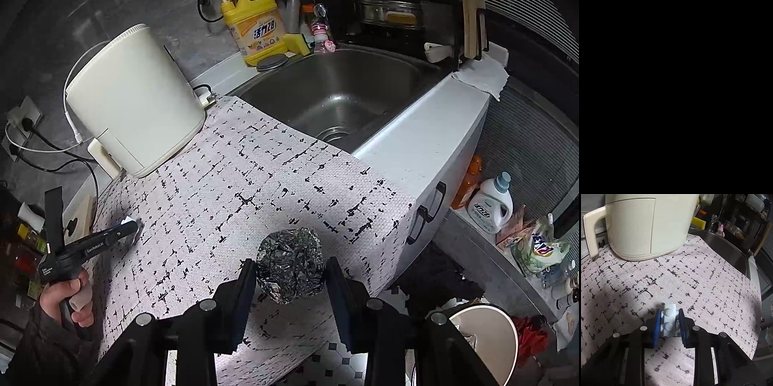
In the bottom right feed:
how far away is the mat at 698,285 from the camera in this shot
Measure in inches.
I'd estimate 7.3 in.
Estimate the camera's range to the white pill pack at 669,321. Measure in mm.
104 mm from the camera.
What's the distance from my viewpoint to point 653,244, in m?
0.151 m or so.
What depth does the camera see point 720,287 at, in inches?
Approximately 7.9 in.
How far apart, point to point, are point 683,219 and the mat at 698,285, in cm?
About 14.4 cm apart.
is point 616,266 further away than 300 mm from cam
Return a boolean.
false
